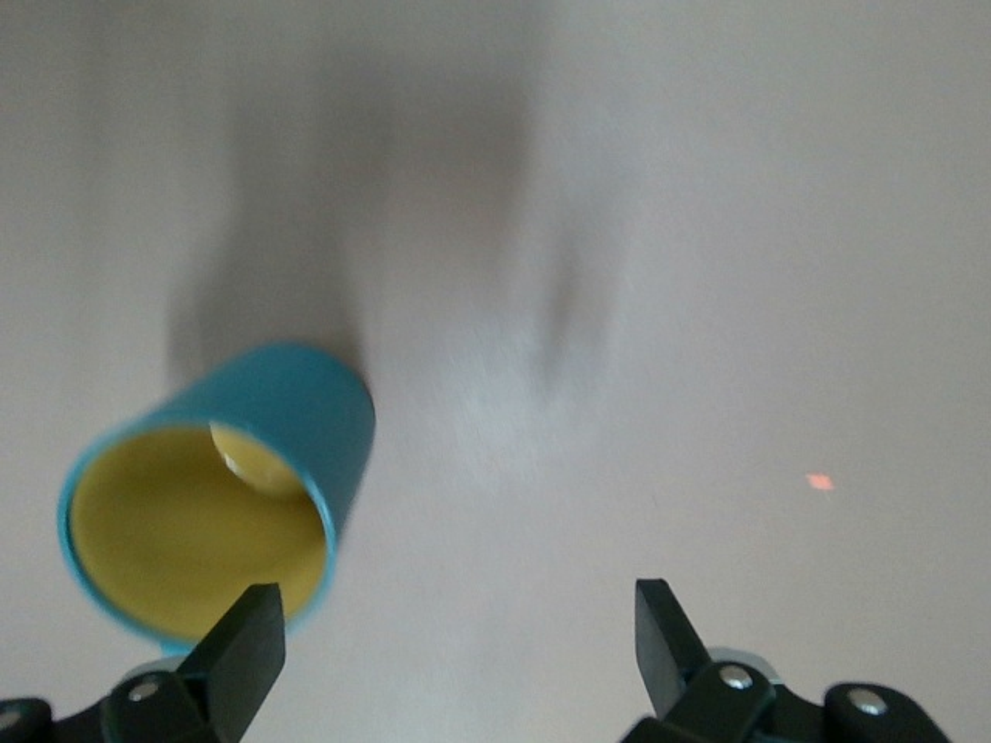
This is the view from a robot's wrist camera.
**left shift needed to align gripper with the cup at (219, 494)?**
Yes

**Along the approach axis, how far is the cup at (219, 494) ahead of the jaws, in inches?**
3.4

